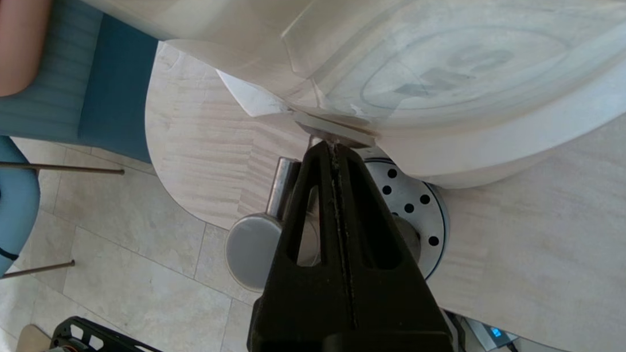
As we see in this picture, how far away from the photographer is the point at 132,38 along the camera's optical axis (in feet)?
3.185

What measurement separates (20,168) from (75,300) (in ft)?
2.598

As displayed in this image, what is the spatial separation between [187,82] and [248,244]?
408mm

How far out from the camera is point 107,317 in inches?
62.50

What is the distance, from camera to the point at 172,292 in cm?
144.8

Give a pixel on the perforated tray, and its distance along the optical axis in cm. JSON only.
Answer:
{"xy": [415, 193], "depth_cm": 31.1}

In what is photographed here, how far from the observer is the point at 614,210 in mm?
297

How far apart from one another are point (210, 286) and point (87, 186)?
83.2 centimetres

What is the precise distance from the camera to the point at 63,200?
1.753 metres

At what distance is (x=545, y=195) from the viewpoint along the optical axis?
316mm

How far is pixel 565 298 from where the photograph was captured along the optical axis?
0.308 meters

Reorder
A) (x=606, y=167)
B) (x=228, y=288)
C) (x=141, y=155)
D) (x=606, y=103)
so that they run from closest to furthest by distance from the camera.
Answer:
(x=606, y=103)
(x=606, y=167)
(x=141, y=155)
(x=228, y=288)

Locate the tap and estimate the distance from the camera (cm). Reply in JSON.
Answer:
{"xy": [255, 249], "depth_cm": 12.1}

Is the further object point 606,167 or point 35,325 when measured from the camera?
point 35,325

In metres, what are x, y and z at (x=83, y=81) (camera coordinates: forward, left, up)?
(1.031, 0.668, 0.276)

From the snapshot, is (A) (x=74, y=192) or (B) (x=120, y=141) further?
(A) (x=74, y=192)

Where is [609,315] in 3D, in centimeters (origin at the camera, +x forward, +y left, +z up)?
(29.6, -23.0, -10.9)

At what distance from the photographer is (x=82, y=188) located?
5.577 feet

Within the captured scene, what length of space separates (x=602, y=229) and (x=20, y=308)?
245.8cm
